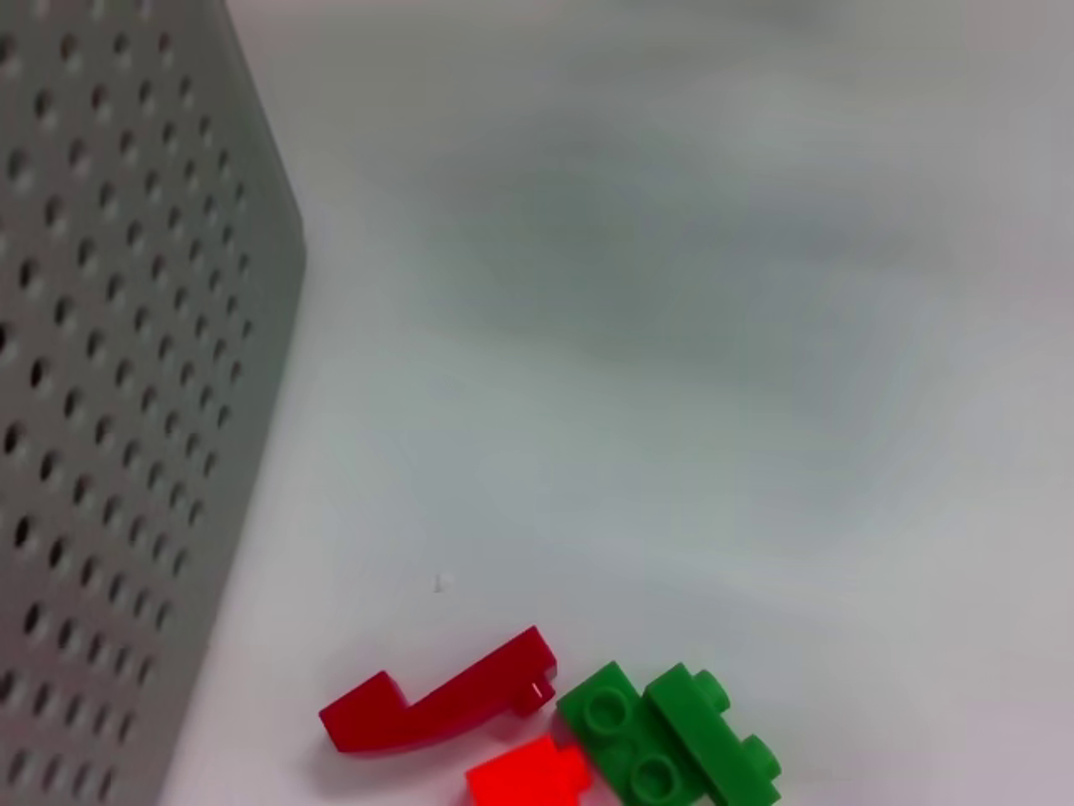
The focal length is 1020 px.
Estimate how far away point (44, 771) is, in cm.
16.1
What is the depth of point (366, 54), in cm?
29.7
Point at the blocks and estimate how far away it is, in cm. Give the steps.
Location: (440, 696)
Endpoints: (327, 732), (555, 664)
Size in the image = √((555 - 327)² + (732 - 664)²) = 238 px
True size ≈ 4.8 cm
Depth = focal length × true size / size in the image = 1020 × 4.8 / 238 = 20.6 cm
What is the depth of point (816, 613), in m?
0.226
